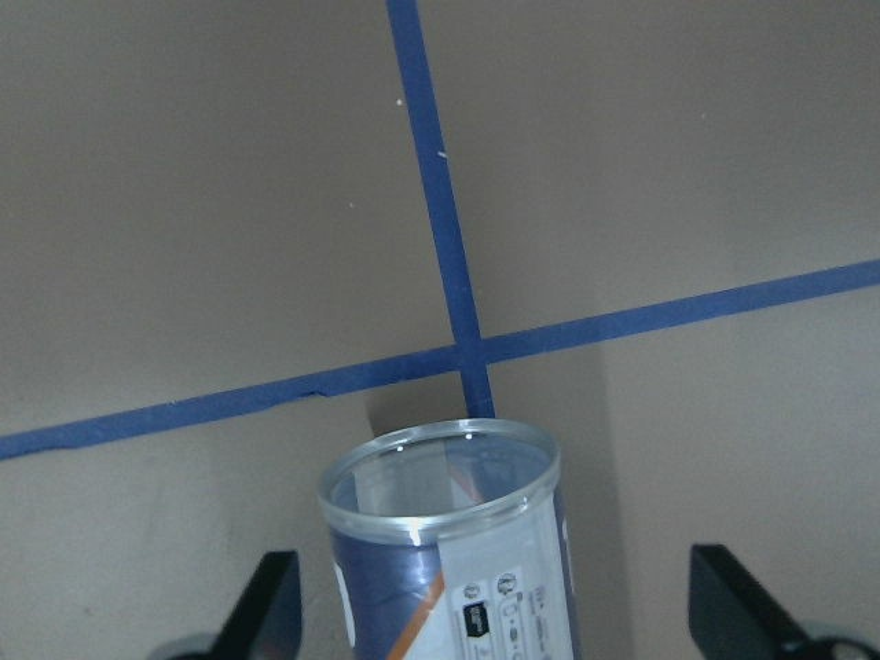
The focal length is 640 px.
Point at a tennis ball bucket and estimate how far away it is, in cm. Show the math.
Pixel: (472, 591)
Opposite edges: (334, 558), (565, 535)
Apparent size = √((565 - 334)² + (558 - 535)²) = 232 px
Actual size ≈ 6.7 cm
Depth = focal length × actual size / apparent size = 640 × 6.7 / 232 = 18.5 cm
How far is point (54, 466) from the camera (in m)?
0.22
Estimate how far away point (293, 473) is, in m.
0.23
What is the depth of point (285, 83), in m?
0.21
